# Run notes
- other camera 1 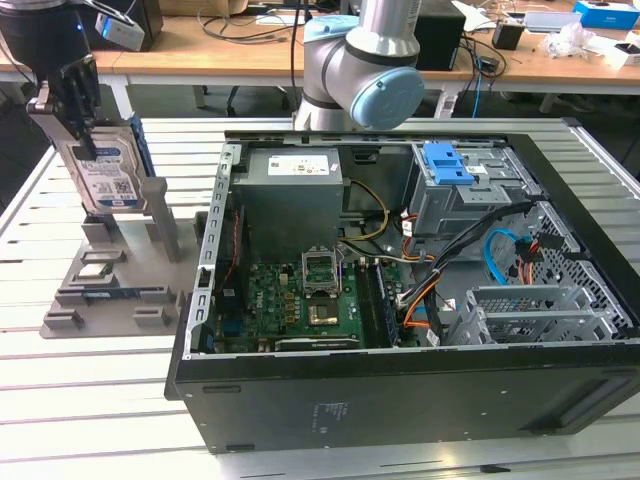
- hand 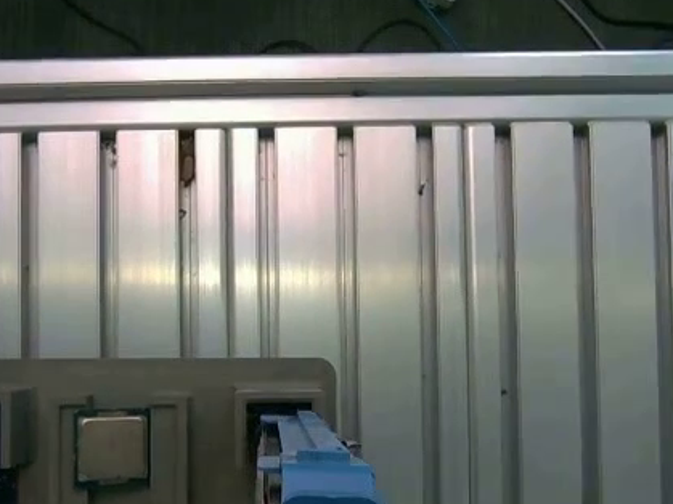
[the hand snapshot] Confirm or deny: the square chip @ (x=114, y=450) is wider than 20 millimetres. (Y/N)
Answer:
Y
